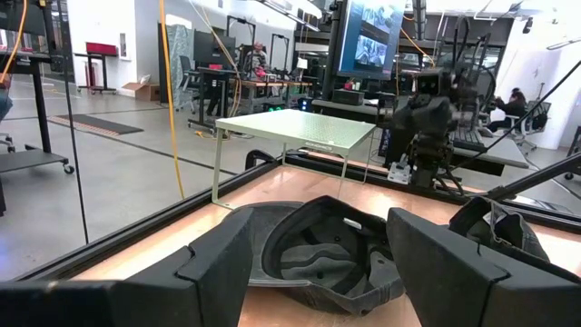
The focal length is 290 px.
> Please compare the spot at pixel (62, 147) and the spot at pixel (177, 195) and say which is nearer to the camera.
The spot at pixel (177, 195).
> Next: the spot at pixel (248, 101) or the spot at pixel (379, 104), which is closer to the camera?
The spot at pixel (379, 104).
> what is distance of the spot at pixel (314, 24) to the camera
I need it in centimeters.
561 centimeters.
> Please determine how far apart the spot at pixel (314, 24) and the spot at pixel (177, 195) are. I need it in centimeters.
454 centimeters.
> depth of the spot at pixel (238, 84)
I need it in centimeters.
480 centimeters.
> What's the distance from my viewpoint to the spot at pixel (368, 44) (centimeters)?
132 centimeters.
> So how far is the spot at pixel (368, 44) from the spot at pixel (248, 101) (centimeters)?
399 centimeters.
